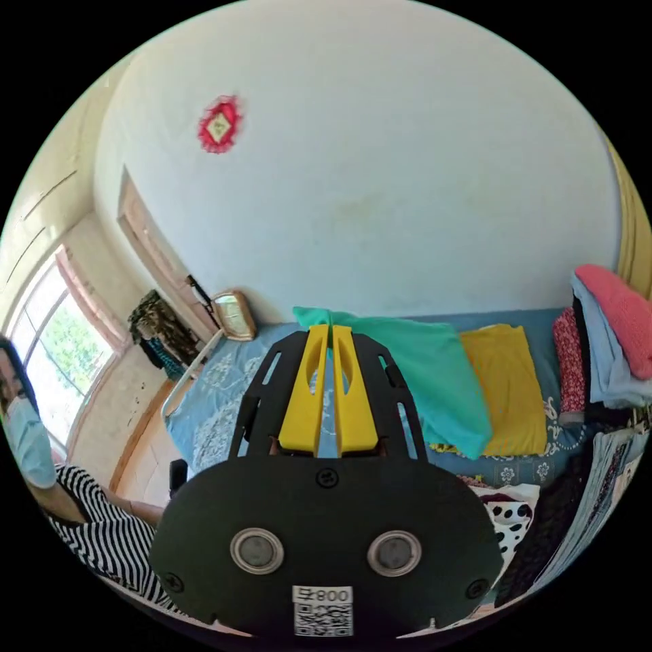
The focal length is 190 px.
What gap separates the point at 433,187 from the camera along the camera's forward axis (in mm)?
365

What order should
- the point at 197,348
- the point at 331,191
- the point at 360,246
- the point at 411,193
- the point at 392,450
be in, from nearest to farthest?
1. the point at 392,450
2. the point at 411,193
3. the point at 331,191
4. the point at 360,246
5. the point at 197,348

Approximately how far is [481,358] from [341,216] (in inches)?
24.08

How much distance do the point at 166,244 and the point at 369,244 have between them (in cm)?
143.2

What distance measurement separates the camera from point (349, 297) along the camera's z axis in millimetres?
772

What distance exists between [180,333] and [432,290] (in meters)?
2.460

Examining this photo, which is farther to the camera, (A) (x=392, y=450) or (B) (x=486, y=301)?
(B) (x=486, y=301)

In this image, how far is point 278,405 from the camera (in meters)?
0.070

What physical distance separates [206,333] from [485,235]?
2.543 metres

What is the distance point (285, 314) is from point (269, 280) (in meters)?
0.220

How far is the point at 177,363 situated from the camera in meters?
1.903

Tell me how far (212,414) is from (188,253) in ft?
3.244

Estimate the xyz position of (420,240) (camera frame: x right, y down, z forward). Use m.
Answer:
(0.277, -0.277, 0.495)

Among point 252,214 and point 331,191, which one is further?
point 252,214

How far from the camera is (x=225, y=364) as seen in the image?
1077 millimetres

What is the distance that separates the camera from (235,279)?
0.975 metres

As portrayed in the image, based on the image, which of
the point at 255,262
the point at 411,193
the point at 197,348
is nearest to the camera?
the point at 411,193

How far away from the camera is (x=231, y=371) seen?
1003mm

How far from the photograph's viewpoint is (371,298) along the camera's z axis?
0.736 metres

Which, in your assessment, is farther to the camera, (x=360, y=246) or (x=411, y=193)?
(x=360, y=246)

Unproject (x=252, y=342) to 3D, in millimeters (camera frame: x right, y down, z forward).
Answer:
(-467, 64, 1111)

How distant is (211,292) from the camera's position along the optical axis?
1.183 m

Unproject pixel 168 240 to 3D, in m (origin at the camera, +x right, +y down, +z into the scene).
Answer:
(-1.102, -0.634, 0.942)
